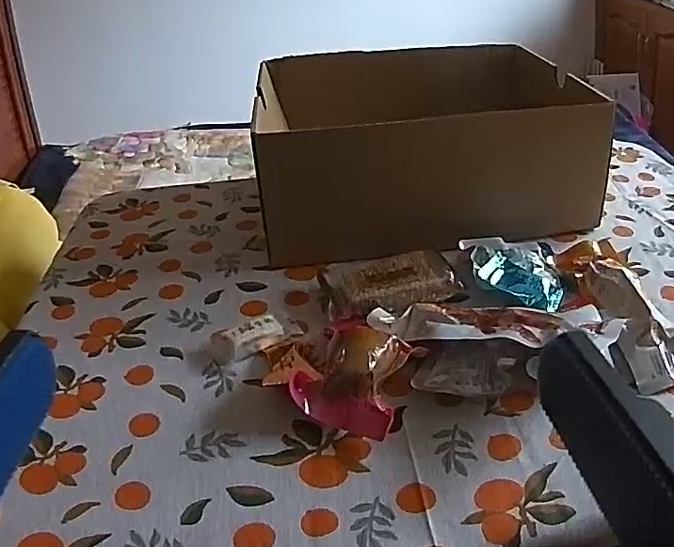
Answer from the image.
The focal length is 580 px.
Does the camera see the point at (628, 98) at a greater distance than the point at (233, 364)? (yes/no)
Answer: yes
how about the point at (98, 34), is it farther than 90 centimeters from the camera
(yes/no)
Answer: yes
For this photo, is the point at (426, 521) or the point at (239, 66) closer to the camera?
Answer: the point at (426, 521)
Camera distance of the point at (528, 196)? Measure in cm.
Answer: 47 centimeters
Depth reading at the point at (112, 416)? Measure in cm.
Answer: 35 centimeters
